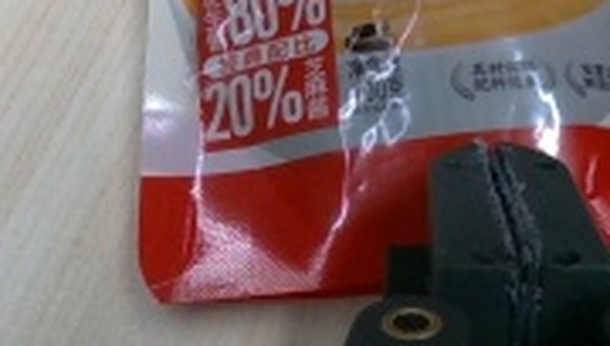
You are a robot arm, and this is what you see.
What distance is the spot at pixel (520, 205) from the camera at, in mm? 82 millimeters
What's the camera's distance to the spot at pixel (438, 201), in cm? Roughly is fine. 9 centimeters
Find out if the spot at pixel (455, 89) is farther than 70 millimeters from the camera yes
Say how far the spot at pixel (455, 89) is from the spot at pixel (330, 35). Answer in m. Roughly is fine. 0.02 meters
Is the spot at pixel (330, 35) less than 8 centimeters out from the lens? no
